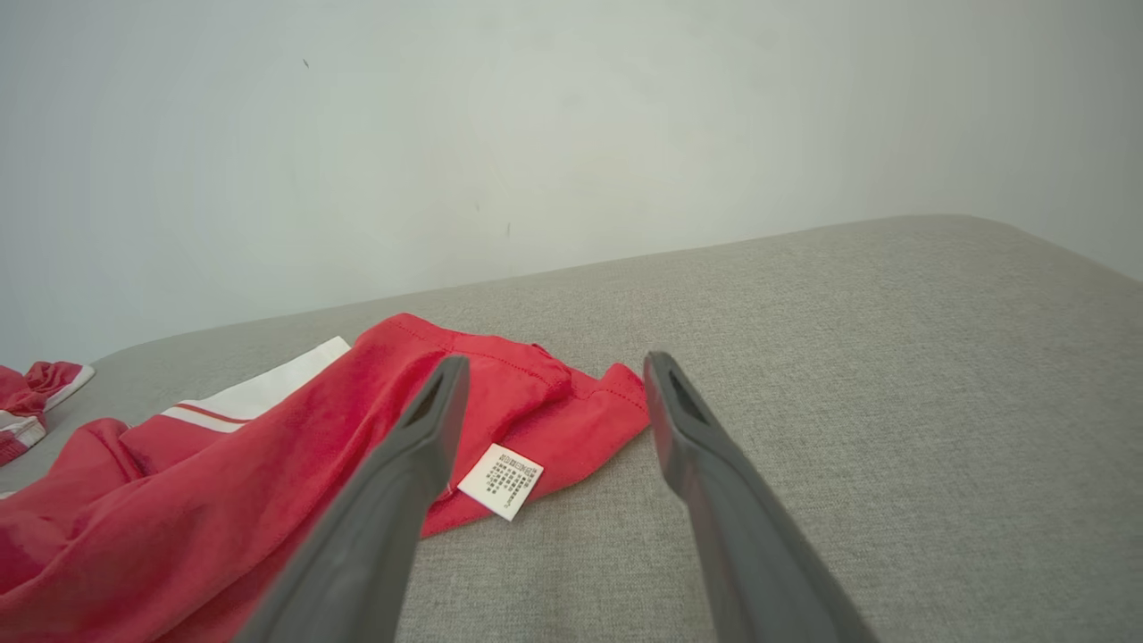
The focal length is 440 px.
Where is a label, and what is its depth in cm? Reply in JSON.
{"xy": [501, 480], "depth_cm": 19.6}
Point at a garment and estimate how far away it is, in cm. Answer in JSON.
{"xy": [178, 508], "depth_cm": 17.2}
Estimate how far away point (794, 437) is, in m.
0.205
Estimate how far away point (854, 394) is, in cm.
21.9
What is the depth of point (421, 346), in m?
0.271
